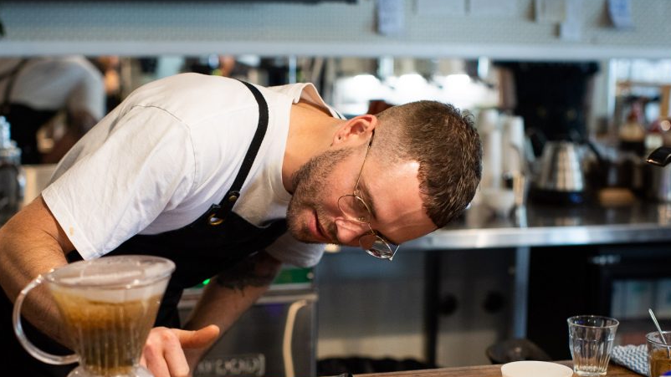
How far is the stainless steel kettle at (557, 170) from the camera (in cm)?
371.9
